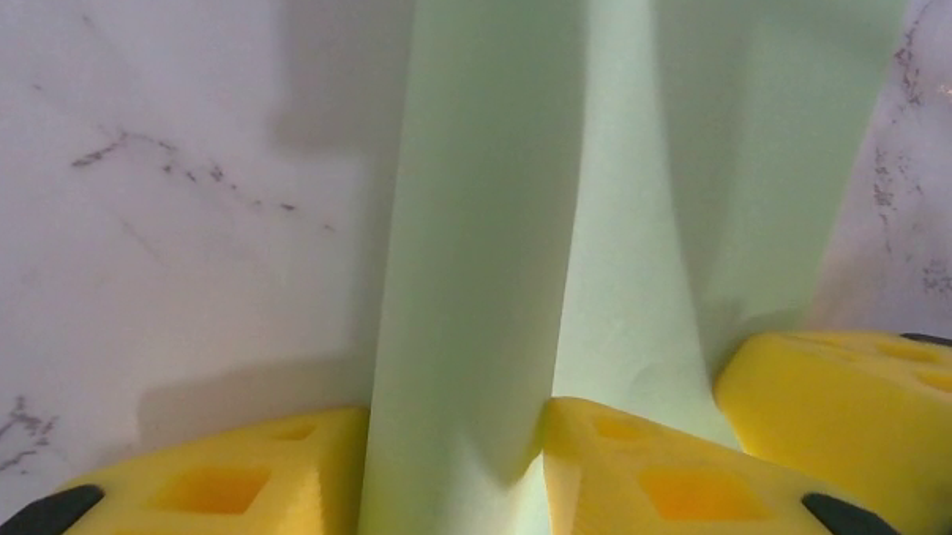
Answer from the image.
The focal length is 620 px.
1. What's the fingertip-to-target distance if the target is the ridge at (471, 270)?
approximately 1 inch
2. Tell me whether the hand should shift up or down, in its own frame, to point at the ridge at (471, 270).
up
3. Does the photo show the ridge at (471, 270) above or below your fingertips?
above
